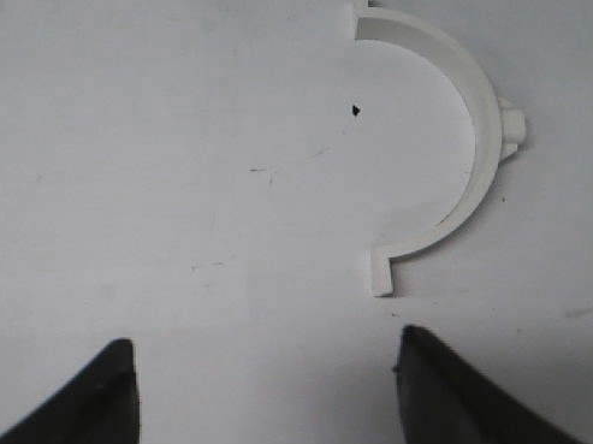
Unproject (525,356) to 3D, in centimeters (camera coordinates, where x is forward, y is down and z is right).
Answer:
(27.6, 6.1, 10.3)

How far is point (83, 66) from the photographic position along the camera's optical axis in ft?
1.000

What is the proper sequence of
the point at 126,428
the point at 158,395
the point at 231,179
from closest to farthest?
the point at 126,428
the point at 158,395
the point at 231,179

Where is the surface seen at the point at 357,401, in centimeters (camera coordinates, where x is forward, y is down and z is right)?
(27.2, 8.1, 2.8)

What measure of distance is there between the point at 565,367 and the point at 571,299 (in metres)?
0.031

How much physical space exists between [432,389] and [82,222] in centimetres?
22.2

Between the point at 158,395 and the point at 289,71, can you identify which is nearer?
the point at 158,395

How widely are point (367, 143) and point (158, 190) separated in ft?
0.350

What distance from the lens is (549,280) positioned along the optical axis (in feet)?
0.929

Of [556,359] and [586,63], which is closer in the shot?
[556,359]

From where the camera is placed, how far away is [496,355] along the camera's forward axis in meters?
0.276

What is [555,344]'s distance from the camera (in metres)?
0.277

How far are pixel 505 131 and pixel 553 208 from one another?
44mm

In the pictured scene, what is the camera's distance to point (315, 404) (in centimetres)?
27.1

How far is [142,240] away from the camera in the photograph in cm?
28.7

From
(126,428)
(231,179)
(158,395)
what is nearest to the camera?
(126,428)

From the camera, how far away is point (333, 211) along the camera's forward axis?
290 millimetres

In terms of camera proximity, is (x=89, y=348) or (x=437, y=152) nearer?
(x=89, y=348)

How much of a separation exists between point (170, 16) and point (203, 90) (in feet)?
0.152

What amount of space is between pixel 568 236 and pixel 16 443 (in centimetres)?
26.8

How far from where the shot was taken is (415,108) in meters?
0.300

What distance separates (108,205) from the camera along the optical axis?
0.952 feet

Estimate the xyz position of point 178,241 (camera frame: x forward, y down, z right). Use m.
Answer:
(0.286, 0.009, -0.058)
